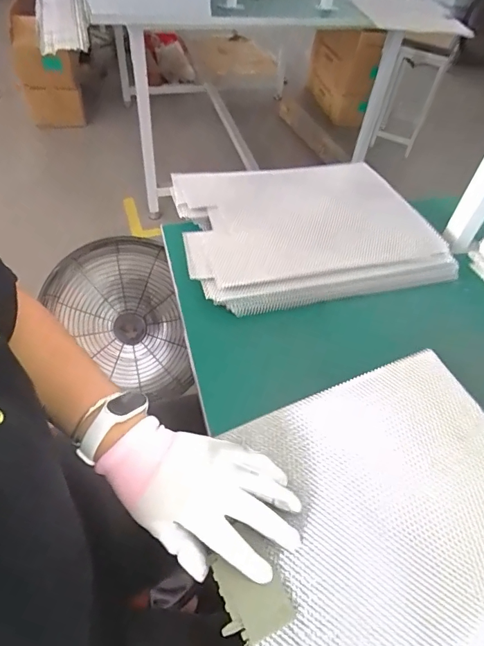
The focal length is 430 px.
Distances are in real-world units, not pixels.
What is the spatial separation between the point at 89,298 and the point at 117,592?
688 millimetres

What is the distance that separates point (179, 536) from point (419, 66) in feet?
6.859

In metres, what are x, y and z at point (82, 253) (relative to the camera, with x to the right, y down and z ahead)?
(-0.404, -0.176, 1.089)

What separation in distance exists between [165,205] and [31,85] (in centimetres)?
99.5

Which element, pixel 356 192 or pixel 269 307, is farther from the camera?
pixel 356 192

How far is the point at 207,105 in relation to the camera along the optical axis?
2.358m

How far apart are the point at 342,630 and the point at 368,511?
9.9 centimetres

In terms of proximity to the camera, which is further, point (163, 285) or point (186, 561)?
point (163, 285)

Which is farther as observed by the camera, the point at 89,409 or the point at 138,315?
the point at 138,315

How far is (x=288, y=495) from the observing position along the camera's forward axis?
0.378 meters

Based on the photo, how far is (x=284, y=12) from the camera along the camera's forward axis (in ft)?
4.373

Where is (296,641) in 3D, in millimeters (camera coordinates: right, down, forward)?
(42, 246, 325)

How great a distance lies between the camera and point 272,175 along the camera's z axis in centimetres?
70.3

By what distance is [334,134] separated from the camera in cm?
231.2

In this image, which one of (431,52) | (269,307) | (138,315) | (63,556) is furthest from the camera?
(431,52)

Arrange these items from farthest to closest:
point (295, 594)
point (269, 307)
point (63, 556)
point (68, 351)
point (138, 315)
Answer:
point (138, 315) > point (269, 307) > point (68, 351) > point (295, 594) > point (63, 556)

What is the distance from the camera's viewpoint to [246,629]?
1.077 feet

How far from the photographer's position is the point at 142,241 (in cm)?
111.0

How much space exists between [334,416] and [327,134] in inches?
87.33

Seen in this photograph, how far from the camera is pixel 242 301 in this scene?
1.759ft

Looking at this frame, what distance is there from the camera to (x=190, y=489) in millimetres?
359

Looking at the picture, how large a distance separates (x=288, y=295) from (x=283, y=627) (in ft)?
1.137

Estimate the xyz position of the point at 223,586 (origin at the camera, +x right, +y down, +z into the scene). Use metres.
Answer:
(-0.015, 0.216, 0.346)
